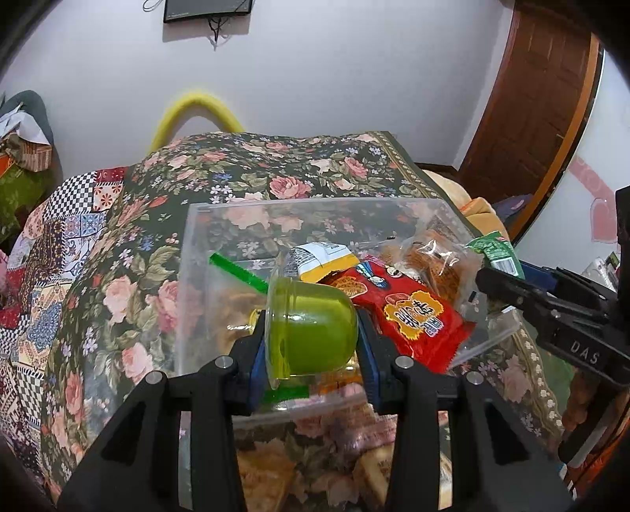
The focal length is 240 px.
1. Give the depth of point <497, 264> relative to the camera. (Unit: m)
Approx. 0.130 m
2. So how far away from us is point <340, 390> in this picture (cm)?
Approx. 16.3 cm
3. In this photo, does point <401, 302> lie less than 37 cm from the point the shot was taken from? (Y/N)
Y
